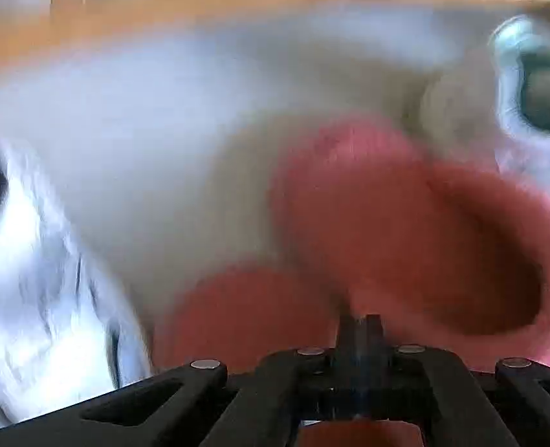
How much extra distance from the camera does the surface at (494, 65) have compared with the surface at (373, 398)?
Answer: around 9.4 centimetres
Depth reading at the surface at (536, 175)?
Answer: around 20.4 centimetres
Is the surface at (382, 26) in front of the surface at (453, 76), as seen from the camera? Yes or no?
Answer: no
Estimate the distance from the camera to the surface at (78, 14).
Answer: around 19.6 centimetres
